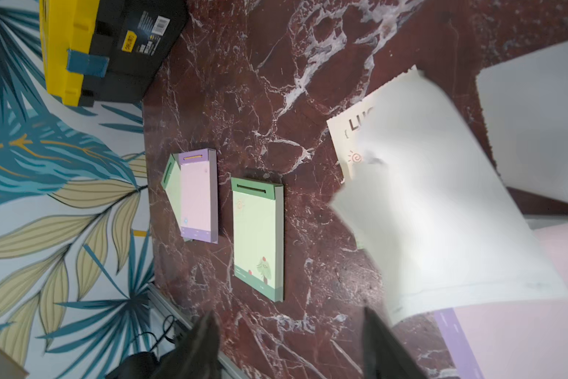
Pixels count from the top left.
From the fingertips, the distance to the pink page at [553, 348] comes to 6.6 in.
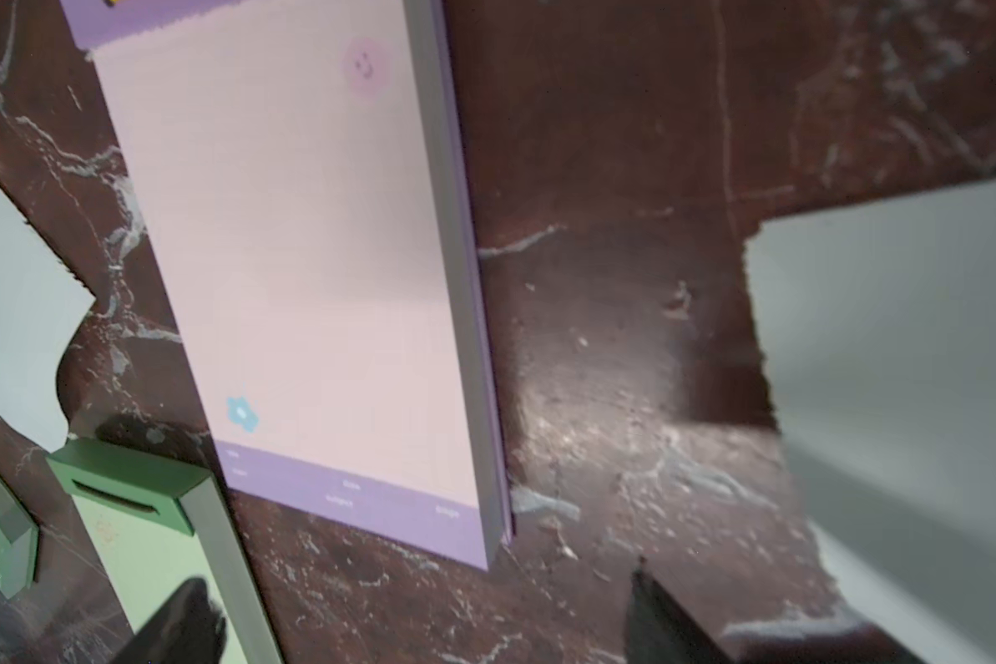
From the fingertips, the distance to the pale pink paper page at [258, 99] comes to 3.9 in.
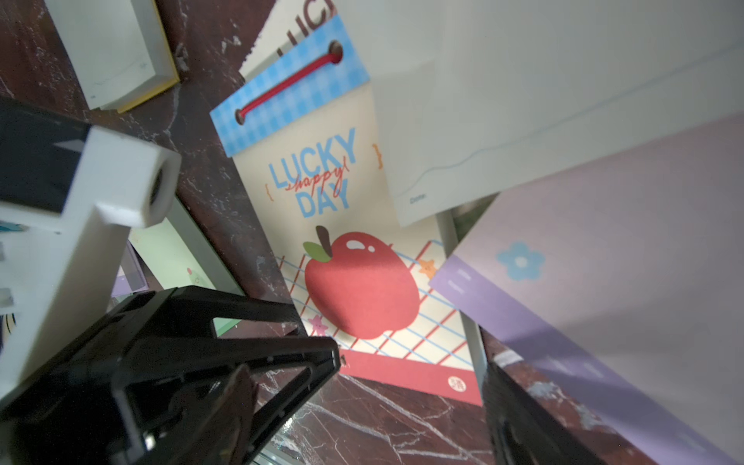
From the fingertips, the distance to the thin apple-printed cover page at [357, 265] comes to 1.6 in.
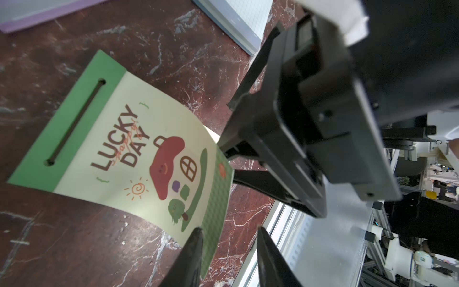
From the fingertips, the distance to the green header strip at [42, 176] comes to 4.8 in.
